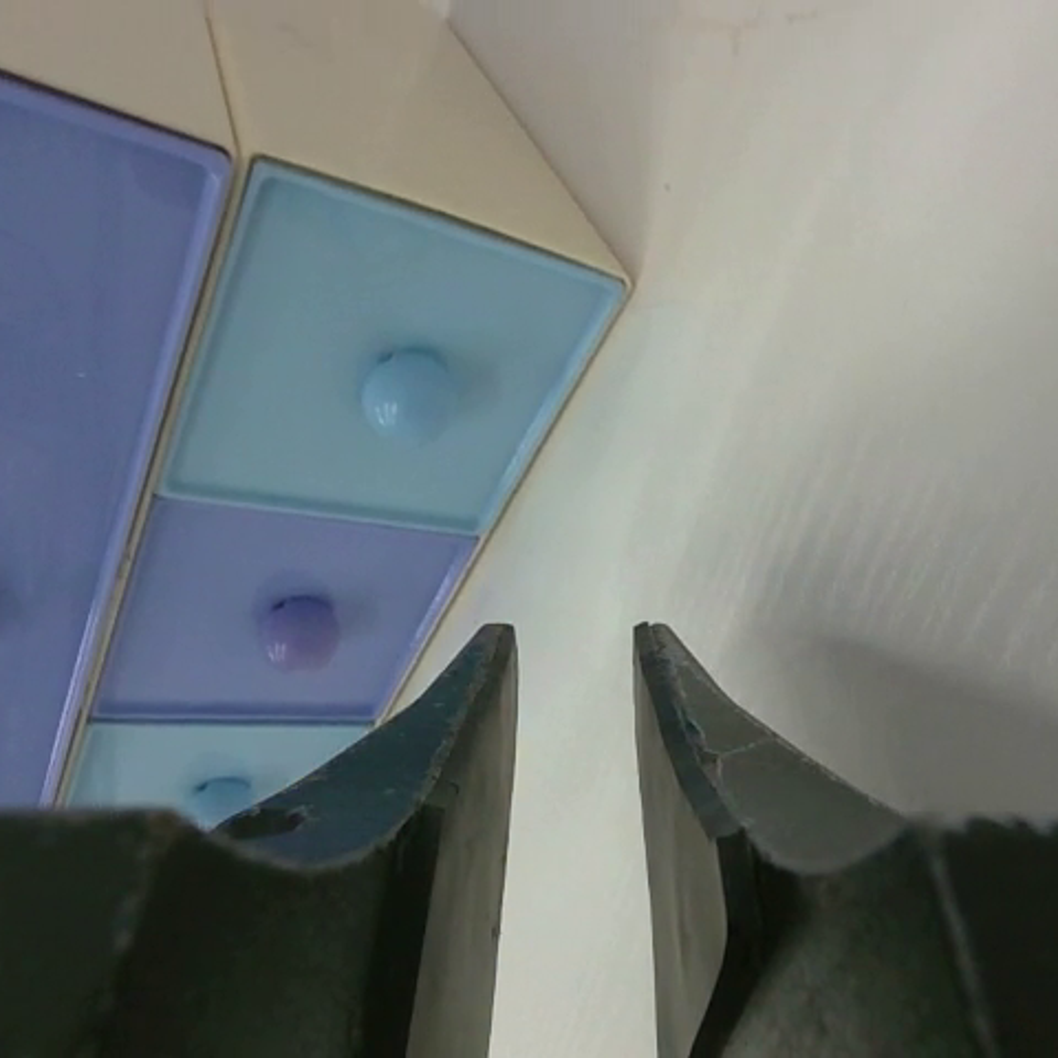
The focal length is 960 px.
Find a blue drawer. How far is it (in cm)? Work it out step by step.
Position in the image: (285, 605)
Endpoints: (124, 605), (419, 643)
Size in the image = √((419 - 124)² + (643 - 605)²) = 297 px
Physical size ≈ 7.4 cm
Distance from the camera = focal length × physical size / size in the image = 960 × 7.4 / 297 = 23.9 cm
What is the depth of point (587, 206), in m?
0.217
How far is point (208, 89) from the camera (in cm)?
16.7
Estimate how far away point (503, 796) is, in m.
0.120
